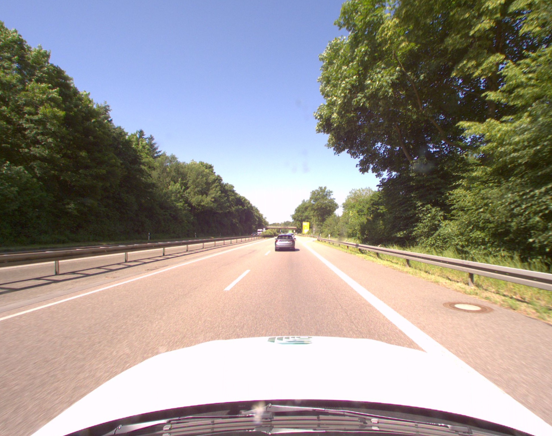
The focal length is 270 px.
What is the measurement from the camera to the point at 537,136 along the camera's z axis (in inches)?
236

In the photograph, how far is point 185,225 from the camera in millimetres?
63128

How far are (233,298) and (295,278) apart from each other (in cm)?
318

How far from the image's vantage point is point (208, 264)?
1378cm

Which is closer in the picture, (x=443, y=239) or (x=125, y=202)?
(x=443, y=239)

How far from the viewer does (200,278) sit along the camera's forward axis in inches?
378

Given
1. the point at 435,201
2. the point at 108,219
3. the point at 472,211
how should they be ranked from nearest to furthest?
1. the point at 472,211
2. the point at 435,201
3. the point at 108,219

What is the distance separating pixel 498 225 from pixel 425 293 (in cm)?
372

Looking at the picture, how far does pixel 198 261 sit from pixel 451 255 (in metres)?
12.2

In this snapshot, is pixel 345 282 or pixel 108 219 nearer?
pixel 345 282

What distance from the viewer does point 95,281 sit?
9.37 m

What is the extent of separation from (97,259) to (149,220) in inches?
1432

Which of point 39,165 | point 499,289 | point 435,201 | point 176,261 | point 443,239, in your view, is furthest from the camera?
point 39,165

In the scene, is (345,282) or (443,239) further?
(443,239)

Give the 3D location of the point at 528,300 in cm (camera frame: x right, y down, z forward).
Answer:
(522, 167, 539)

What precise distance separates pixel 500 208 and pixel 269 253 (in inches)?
613

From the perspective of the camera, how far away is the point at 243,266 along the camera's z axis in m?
13.0

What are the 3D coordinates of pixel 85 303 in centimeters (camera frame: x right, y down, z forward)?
(-429, 191, 628)

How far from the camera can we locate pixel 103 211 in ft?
118

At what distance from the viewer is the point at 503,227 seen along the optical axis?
7.74 metres

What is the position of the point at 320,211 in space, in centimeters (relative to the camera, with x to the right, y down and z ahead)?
(1109, -158, 6799)

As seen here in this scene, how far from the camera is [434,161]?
49.0 ft

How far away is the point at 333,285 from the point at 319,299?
5.91ft
